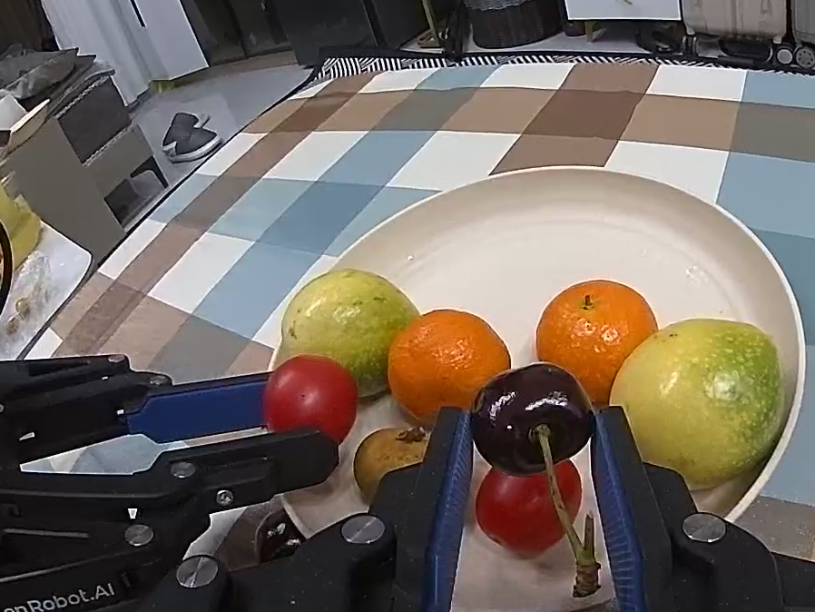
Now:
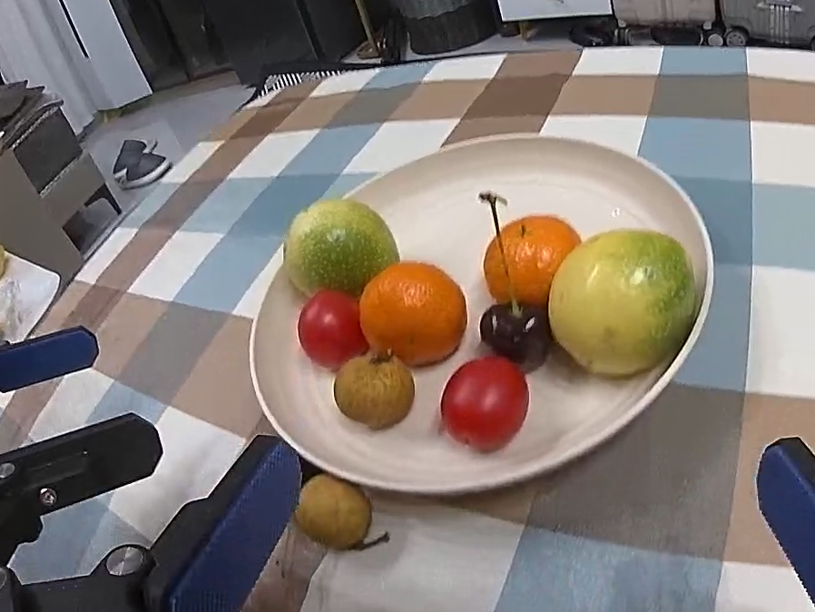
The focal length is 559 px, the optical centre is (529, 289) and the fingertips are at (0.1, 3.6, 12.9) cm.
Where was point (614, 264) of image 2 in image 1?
[697, 377]
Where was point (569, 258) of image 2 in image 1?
[640, 351]
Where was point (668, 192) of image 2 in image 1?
[754, 255]
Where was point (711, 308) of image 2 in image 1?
[798, 410]
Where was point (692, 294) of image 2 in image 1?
[780, 407]
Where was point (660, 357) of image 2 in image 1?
[737, 475]
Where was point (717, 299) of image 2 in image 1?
[804, 395]
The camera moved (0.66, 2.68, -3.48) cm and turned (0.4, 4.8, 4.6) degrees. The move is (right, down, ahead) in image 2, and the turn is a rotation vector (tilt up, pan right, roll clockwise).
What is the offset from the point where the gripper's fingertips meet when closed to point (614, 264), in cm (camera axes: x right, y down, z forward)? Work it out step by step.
Same point in image 1: (697, 377)
Lens distortion: small
Without the rotation = (697, 377) rotated by (-0.4, -4.8, -4.6) degrees = (654, 367)
Shift in y = 367 - 264 = 103 px
Pixels from centre = 367 - 289 = 78 px
Depth = (focal length · move down - pixels from centre · move ahead) / shift = (559 · 2.68 - 78 · (-3.48)) / 103 = (1498.12 - (-271.44)) / 103 = 1769.56 / 103 = 17.2 cm
Right of the camera = (x - centre x) · depth / focal length = (614 - 529) · 17.2 / 559 = 2.6 cm
Down from the camera = (y - centre y) · depth / focal length = (264 - 289) · 17.2 / 559 = -0.8 cm
From the fingertips = (right, down, depth) - fingertips = (2.6, -0.8, 17.2) - (0.1, 3.6, 12.9) = (2.5, -4.4, 4.3) cm
Is that point where the fingertips would close? no
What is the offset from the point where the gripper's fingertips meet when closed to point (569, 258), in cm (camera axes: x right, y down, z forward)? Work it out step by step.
Same point in image 1: (640, 351)
Lens distortion: small
Without the rotation = (640, 351) rotated by (-0.4, -4.8, -4.6) degrees = (597, 347)
Shift in y = 347 - 258 = 89 px
Pixels from centre = 347 - 289 = 58 px
Depth = (focal length · move down - pixels from centre · move ahead) / shift = (559 · 2.68 - 58 · (-3.48)) / 89 = (1498.12 - (-201.84)) / 89 = 1699.96 / 89 = 19.1 cm
Right of the camera = (x - centre x) · depth / focal length = (569 - 529) · 19.1 / 559 = 1.4 cm
Down from the camera = (y - centre y) · depth / focal length = (258 - 289) · 19.1 / 559 = -1.1 cm
From the fingertips = (right, down, depth) - fingertips = (1.4, -1.1, 19.1) - (0.1, 3.6, 12.9) = (1.3, -4.7, 6.2) cm
Is that point where the fingertips would close? no
